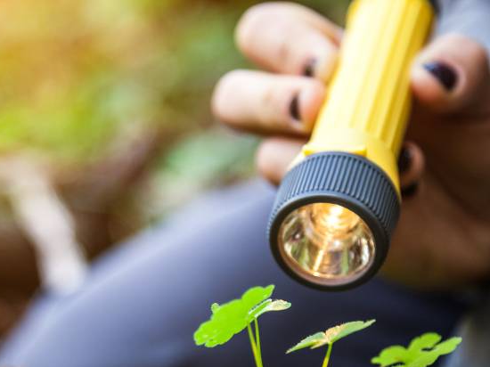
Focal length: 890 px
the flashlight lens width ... 3.9 cm
